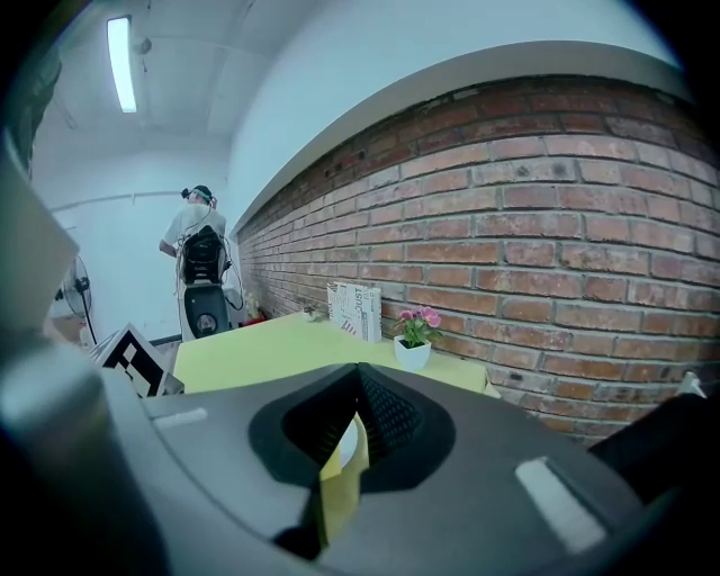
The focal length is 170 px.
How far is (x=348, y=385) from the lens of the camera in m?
0.094

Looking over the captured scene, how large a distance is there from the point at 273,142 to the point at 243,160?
0.853 metres

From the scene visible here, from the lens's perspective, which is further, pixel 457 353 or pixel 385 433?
pixel 457 353

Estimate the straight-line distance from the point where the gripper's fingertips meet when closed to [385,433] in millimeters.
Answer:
47

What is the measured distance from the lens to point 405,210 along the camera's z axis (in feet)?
1.452

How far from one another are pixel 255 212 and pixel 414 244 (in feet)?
4.500

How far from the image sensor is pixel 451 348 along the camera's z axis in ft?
1.337

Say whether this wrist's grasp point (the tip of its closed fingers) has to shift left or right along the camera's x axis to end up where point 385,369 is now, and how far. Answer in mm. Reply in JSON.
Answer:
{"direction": "right", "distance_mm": 22}

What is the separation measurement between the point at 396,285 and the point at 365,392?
16.67 inches

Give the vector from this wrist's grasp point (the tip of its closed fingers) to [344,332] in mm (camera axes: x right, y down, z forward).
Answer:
(-54, 123, 499)

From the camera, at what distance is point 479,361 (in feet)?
1.176

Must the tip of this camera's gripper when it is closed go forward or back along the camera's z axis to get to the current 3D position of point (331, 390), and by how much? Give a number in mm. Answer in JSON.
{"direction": "back", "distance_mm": 27}

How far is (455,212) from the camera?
1.173 feet

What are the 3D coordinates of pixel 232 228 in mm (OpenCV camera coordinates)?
(-1522, -653, 1670)

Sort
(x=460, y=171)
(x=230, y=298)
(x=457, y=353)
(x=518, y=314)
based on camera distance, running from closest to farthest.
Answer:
(x=518, y=314), (x=460, y=171), (x=457, y=353), (x=230, y=298)

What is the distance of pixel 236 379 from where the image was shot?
1.095ft

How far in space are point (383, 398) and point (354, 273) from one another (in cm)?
54.1

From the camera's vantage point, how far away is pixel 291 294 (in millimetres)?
1001

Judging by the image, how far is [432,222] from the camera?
39.9cm

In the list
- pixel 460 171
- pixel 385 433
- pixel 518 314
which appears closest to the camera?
pixel 385 433

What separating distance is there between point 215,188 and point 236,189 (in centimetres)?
119.8

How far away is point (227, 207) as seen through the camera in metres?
1.881

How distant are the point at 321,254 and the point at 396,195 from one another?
41.7 cm

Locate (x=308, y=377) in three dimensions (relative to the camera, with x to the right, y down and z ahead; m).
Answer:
(-0.029, 0.052, 0.085)

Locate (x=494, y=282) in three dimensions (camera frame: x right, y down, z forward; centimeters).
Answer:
(29.5, -0.3, 32.3)

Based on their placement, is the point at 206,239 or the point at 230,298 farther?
the point at 230,298

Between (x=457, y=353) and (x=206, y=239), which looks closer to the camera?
(x=457, y=353)
